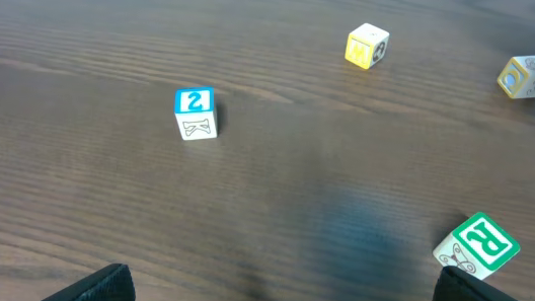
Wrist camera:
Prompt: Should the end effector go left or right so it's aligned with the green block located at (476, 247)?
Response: Right.

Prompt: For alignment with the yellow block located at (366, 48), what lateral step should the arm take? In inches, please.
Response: 3.3 in to the right.

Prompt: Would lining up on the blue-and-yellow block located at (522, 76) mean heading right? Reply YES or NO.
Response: YES.

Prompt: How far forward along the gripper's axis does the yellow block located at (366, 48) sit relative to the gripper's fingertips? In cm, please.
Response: About 27.3 cm.

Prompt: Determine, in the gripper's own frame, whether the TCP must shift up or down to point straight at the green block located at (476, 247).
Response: Down.

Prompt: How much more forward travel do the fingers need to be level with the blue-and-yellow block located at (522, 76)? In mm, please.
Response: About 239 mm.

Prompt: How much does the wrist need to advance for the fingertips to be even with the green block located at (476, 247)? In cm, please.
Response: About 8.0 cm.

